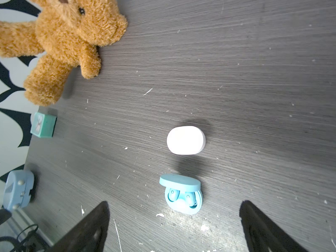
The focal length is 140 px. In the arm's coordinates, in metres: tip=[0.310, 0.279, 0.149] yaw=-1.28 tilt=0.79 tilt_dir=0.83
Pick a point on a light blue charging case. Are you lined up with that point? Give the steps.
Light blue charging case: pixel (183, 203)
Spot straight below the gripper: (216, 178)
Gap right in the picture ≈ -0.043 m
Gap up in the picture ≈ -0.031 m
Picture right, in the arm's axes = (cos(yaw), sin(yaw)) = (cos(-1.28), sin(-1.28)) = (0.287, -0.958)
Picture up, in the arm's axes = (-sin(yaw), cos(yaw)) = (0.958, 0.287)
Move = gap right × picture right + gap up × picture up = -0.043 × (0.287, -0.958) + (-0.031) × (0.958, 0.287) = (-0.042, 0.032) m
Target = tip + move = (0.310, 0.279) + (-0.042, 0.032) = (0.268, 0.311) m
Distance to move = √((-0.042)² + 0.032²) = 0.053 m
Lined up (within 0.02 m)? 0.053 ≥ 0.02, so no
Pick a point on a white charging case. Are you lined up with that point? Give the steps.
White charging case: pixel (185, 140)
Spot straight below the gripper: (216, 178)
Gap right in the picture ≈ -0.035 m
Gap up in the picture ≈ 0.052 m
Picture right, in the arm's axes = (cos(yaw), sin(yaw)) = (cos(-1.28), sin(-1.28)) = (0.287, -0.958)
Picture up, in the arm's axes = (-sin(yaw), cos(yaw)) = (0.958, 0.287)
Move = gap right × picture right + gap up × picture up = -0.035 × (0.287, -0.958) + 0.052 × (0.958, 0.287) = (0.040, 0.048) m
Target = tip + move = (0.310, 0.279) + (0.040, 0.048) = (0.350, 0.327) m
Distance to move = √(0.040² + 0.048²) = 0.062 m
Lined up (within 0.02 m)? 0.062 ≥ 0.02, so no
